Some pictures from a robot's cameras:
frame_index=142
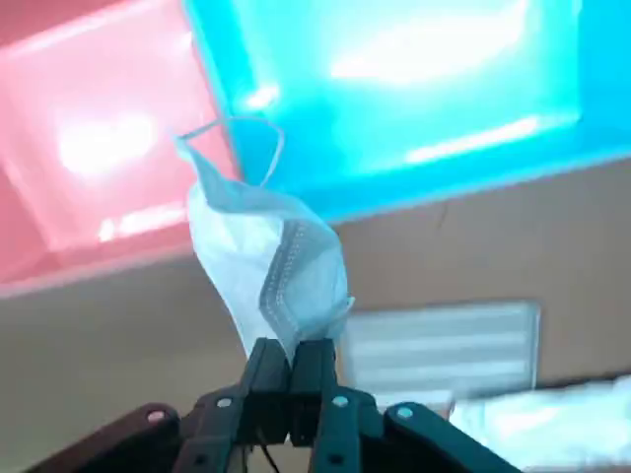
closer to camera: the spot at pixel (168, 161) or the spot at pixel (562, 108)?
Going with the spot at pixel (562, 108).
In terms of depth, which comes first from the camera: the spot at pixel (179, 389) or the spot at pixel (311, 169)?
The spot at pixel (311, 169), by the look of it.
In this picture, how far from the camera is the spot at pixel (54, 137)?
About 41.2 cm.
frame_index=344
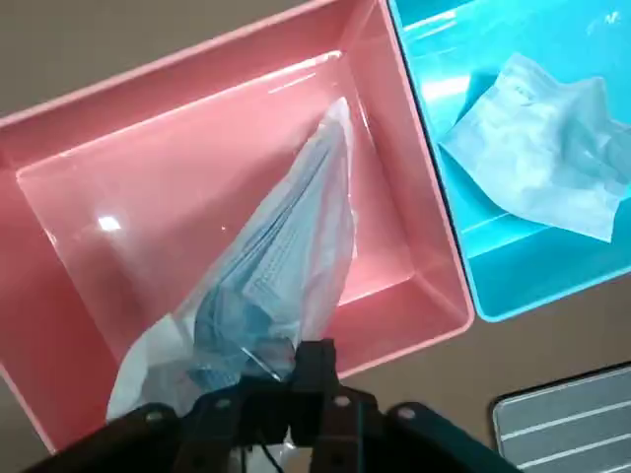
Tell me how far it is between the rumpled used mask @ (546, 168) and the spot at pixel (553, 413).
I get 27.5 cm.
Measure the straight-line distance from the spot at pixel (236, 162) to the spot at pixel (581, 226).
My estimate is 30.4 cm.
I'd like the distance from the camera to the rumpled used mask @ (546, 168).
Around 33.9 cm.
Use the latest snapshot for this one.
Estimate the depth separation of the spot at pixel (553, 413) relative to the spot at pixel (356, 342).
About 11.3 cm further away.
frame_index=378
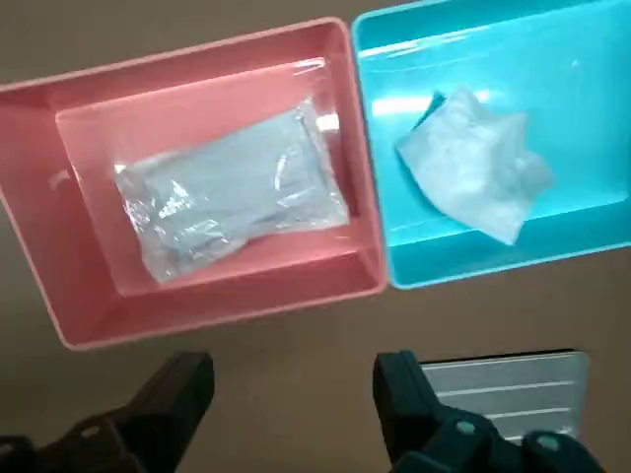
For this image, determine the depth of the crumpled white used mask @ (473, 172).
I'd say 40.3 cm.
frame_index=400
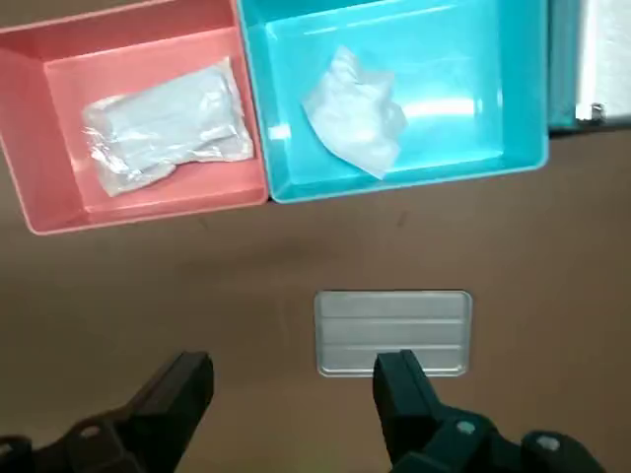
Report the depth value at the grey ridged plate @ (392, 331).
I'd estimate 59.3 cm.
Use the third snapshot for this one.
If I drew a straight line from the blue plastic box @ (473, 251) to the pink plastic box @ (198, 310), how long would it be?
approx 29.0 cm
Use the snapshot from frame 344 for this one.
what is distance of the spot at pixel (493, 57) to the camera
33.4 cm or so.
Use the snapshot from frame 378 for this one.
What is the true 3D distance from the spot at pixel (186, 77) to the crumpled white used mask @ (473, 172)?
Just about 30.4 cm.
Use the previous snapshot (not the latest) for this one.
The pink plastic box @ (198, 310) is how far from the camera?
Looks like 38.4 cm.
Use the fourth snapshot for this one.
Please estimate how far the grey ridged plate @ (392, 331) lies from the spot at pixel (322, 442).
I get 24.2 cm.
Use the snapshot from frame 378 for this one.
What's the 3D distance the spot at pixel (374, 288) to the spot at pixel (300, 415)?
It comes to 23.8 cm.
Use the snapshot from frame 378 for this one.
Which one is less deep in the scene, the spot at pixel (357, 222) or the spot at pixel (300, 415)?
The spot at pixel (357, 222), it seems.
